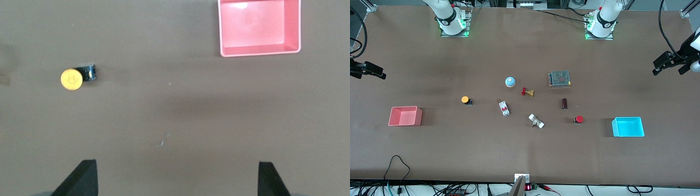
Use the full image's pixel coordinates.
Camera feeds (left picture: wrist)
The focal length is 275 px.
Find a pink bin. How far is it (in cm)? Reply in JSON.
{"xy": [259, 23], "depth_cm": 55.4}
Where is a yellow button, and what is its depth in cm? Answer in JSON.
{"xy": [71, 79], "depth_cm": 49.7}
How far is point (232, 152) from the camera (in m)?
0.603
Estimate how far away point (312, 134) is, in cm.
59.4
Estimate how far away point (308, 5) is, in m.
0.548
